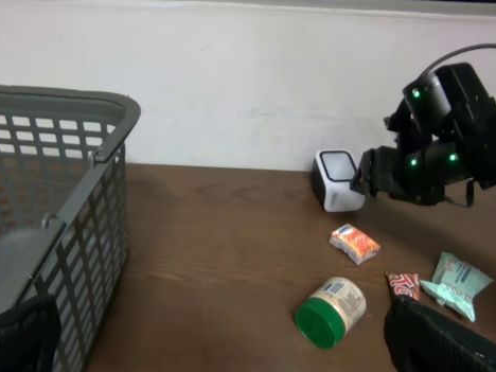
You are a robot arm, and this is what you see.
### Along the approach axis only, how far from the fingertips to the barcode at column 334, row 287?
0.304 meters

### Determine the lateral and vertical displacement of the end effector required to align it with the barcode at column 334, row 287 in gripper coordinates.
right by 0.161 meters / down by 0.263 meters

